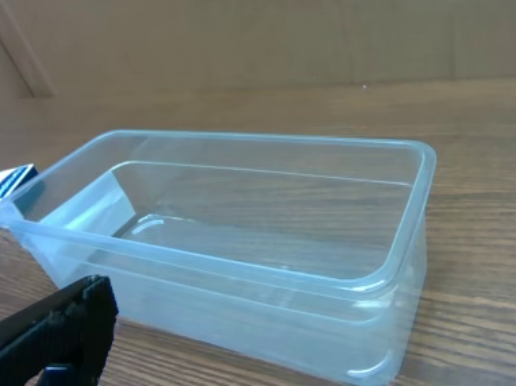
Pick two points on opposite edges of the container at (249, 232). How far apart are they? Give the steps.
Physical span ≈ 15.6 cm
Opposite edges: (200, 339), (218, 133)
Apparent span = √((218 − 200)² + (339 − 133)²) = 207 px
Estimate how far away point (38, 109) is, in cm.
88.5
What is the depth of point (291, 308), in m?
0.23
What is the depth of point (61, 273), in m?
0.34
